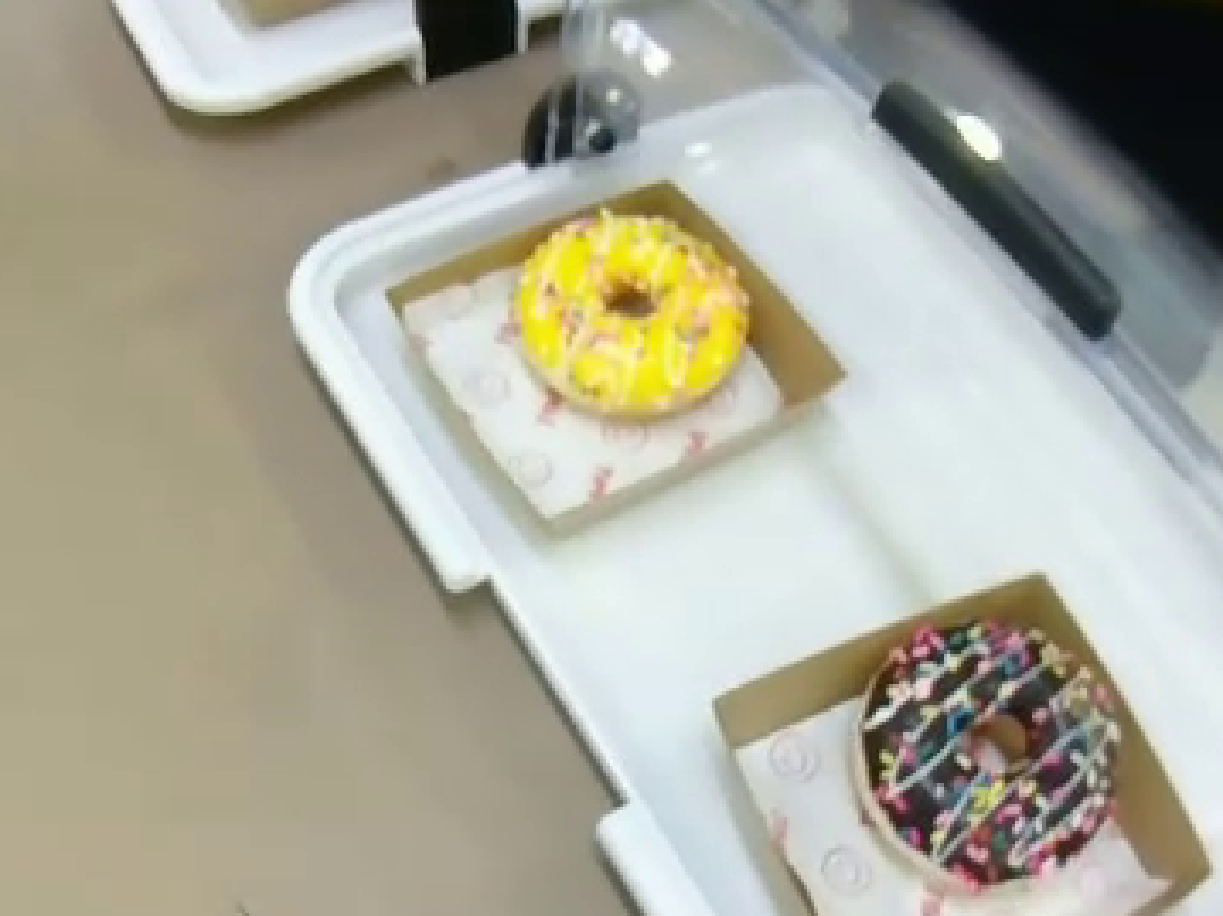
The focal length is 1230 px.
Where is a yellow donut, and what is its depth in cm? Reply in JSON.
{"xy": [631, 314], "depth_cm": 50.3}
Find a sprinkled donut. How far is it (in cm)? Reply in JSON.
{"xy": [965, 692], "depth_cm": 40.6}
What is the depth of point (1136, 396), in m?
0.29
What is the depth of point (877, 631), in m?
0.42
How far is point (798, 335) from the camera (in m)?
0.49
